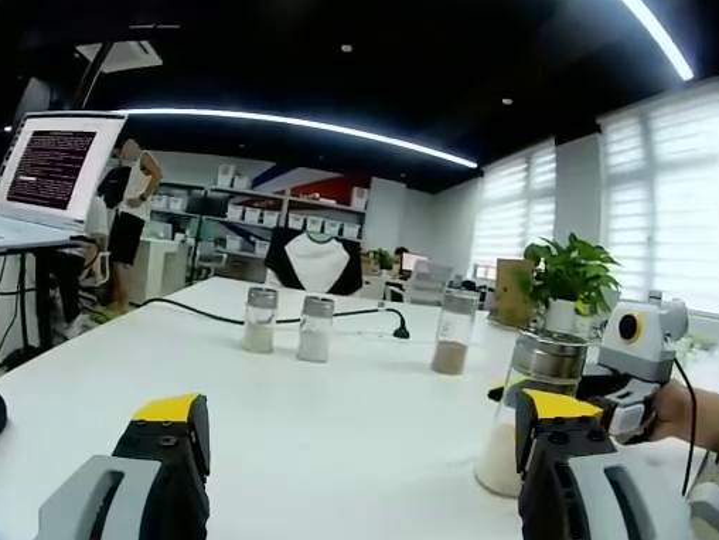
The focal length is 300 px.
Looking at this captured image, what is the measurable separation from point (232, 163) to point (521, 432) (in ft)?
18.42

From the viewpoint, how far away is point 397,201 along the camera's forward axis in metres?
5.20

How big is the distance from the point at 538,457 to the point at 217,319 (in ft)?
1.81

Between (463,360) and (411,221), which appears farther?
(411,221)

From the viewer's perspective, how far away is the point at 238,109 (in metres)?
3.30

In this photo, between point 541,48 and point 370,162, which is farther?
point 370,162

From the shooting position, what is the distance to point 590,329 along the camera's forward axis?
75.1 centimetres

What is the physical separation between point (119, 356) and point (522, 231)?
3.72 meters

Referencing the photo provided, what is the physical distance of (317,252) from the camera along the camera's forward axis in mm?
1394

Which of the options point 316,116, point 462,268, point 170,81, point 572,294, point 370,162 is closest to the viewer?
point 572,294

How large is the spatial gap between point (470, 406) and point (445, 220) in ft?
16.65

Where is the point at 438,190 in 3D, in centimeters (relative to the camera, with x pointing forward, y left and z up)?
(528.0, -145.8, 147.3)

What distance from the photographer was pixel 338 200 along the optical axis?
5.07 m

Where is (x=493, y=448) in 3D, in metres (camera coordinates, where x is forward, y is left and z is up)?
(0.166, -0.093, -0.125)

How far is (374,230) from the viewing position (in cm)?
514.1

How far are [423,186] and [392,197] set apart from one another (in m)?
0.64

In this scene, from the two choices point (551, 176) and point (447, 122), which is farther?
point (447, 122)

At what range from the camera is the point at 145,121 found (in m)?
3.52

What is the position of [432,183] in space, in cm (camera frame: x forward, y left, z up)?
(521.0, -133.7, 158.6)

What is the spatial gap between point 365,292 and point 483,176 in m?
2.75

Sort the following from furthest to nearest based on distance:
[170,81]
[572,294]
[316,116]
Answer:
[316,116]
[170,81]
[572,294]

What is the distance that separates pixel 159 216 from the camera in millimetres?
4452

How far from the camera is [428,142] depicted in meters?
3.77
